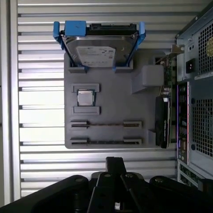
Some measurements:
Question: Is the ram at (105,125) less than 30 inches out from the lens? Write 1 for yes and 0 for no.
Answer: 1

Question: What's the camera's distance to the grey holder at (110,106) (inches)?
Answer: roughly 14.6 inches

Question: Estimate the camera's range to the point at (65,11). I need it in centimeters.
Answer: roughly 37.6 centimeters

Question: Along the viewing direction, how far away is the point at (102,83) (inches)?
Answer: roughly 14.6 inches

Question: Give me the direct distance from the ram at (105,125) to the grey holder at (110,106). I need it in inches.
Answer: roughly 1.6 inches

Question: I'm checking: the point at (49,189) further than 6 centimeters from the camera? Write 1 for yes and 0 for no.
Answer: 1

